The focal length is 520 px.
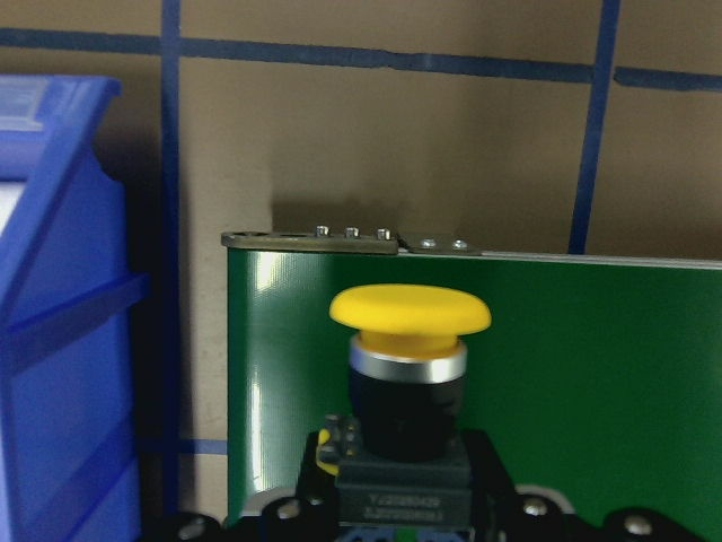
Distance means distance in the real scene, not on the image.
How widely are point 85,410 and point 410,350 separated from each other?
200 millimetres

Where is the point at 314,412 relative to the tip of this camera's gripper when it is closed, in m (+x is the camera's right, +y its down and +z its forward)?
(-0.037, 0.010, 0.095)

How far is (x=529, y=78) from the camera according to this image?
0.955 feet

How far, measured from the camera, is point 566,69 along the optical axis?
0.291 m

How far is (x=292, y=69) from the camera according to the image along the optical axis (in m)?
0.288

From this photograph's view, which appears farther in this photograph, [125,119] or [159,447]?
[159,447]

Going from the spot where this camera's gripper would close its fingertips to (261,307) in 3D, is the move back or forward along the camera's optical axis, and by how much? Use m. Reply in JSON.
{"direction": "forward", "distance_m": 0.083}

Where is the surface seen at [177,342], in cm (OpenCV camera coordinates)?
(-11.3, 4.2, 31.8)

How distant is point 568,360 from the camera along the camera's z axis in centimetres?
25.4

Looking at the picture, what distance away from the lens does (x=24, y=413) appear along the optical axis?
20.0 cm

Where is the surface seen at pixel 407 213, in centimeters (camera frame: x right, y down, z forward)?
(2.5, -3.4, 30.4)

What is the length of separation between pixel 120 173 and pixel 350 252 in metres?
0.153

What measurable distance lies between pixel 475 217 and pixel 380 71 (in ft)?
0.321

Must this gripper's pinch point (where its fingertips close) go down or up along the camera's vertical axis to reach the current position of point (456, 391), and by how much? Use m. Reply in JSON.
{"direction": "up", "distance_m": 0.028}

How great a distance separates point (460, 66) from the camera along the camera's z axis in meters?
0.289

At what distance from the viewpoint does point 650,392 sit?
258 millimetres

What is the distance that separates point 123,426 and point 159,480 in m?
0.052

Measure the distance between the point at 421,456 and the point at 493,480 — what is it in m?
0.018

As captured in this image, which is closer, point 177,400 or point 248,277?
point 248,277

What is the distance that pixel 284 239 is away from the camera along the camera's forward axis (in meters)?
0.237

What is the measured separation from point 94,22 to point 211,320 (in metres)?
0.176

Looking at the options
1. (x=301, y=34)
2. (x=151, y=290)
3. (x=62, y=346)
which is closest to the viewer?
(x=62, y=346)

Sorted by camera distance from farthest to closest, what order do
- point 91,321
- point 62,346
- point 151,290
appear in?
1. point 151,290
2. point 91,321
3. point 62,346

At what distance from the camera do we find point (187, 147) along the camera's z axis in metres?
0.296

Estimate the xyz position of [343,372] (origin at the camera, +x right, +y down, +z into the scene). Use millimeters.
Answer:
(-10, 47, 251)

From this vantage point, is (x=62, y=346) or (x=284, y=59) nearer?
(x=62, y=346)

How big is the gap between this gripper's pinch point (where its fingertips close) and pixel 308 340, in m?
0.099
